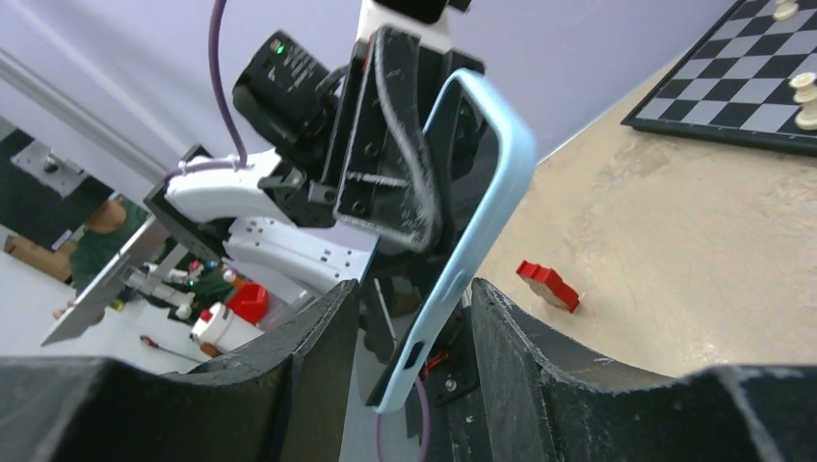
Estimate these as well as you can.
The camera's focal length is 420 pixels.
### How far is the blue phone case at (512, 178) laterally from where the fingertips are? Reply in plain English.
Taken left-right from the claw, the blue phone case is located 3.0 centimetres to the right.

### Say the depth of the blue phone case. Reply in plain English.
Along the camera's viewing axis, the blue phone case is 12.2 centimetres out.

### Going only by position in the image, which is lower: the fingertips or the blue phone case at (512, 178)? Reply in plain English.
In the image, the fingertips appear lower than the blue phone case at (512, 178).

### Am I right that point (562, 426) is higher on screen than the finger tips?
No.

